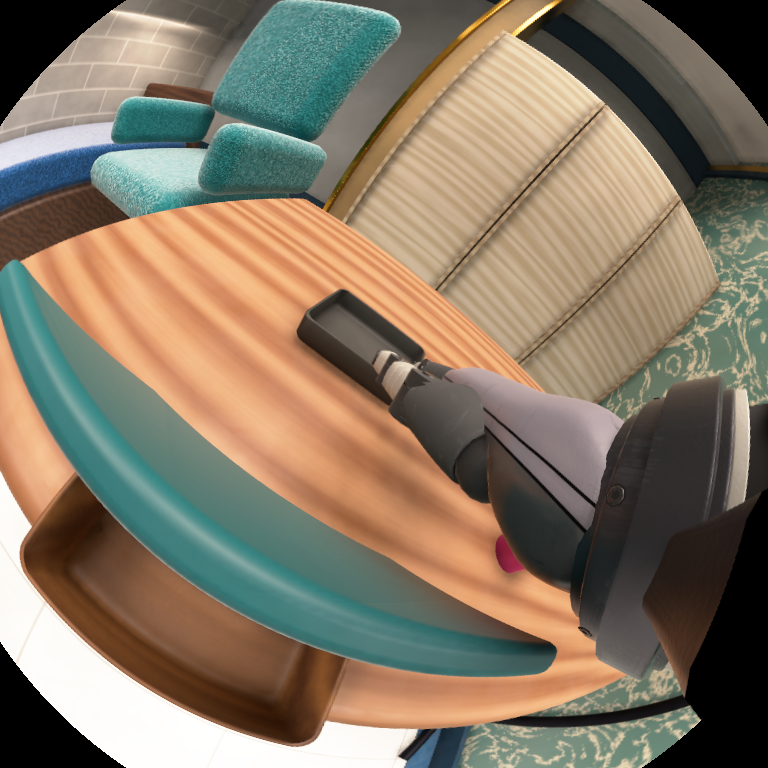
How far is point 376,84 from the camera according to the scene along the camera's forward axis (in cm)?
108.4

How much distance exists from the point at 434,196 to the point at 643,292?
0.968 metres

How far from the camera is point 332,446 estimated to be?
0.648 feet

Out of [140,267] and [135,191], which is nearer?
[140,267]

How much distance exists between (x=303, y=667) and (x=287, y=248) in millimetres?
429

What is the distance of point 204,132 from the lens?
2.477ft

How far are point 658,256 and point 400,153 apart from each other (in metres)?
1.134

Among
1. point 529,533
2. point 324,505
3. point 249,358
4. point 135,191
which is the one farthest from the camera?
point 135,191

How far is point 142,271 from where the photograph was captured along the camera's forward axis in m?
0.174

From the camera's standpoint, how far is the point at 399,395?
113 mm

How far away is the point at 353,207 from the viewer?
0.942 meters

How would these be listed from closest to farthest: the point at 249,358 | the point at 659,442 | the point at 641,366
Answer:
1. the point at 659,442
2. the point at 249,358
3. the point at 641,366

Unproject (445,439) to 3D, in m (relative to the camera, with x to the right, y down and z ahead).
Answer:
(0.019, 0.017, 0.082)

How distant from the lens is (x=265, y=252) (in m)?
0.305

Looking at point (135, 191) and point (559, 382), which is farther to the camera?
point (559, 382)

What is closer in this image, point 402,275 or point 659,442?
point 659,442

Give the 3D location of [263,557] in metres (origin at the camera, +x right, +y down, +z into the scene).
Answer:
(-0.012, 0.018, 0.023)

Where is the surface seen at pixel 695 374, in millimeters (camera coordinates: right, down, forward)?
(1247, -38, 608)

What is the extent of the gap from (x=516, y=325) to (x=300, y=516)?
1.172 meters

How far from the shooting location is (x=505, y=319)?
1056mm

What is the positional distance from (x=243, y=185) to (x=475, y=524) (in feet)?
2.974

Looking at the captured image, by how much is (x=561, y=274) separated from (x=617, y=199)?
423mm

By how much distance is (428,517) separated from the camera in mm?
204
